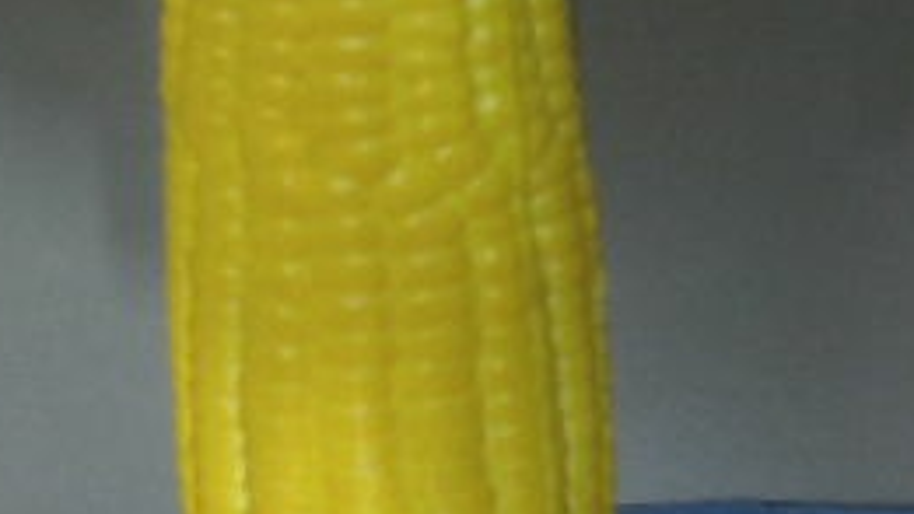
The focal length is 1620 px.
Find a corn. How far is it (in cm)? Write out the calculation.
Location: (383, 211)
Edges: (170, 149), (580, 130)
Size in pixels = sqrt((580 - 170)**2 + (149 - 130)**2) = 410 px
Physical size ~ 4.3 cm
Depth = focal length * physical size / size in pixels = 1620 * 4.3 / 410 = 17.0 cm
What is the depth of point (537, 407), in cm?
16.7
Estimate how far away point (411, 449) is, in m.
0.16
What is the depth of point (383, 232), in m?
0.16
